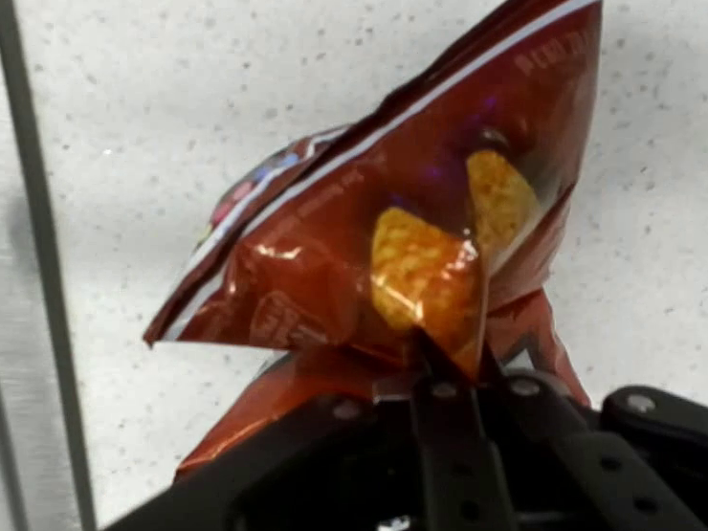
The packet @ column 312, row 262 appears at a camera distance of 13.8 cm.
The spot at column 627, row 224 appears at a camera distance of 25.3 cm.
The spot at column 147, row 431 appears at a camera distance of 28.0 cm.
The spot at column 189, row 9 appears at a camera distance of 20.8 cm.
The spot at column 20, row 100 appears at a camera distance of 21.6 cm.
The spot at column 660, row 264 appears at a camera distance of 26.2 cm.
